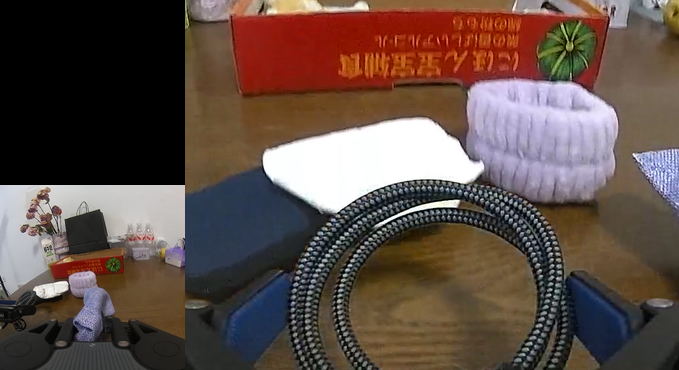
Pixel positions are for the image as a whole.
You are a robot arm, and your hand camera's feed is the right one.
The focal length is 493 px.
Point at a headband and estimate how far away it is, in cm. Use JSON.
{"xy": [541, 141], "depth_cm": 26.1}
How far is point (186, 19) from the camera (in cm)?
56.1
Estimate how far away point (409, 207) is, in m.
0.166
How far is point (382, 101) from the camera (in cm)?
39.7
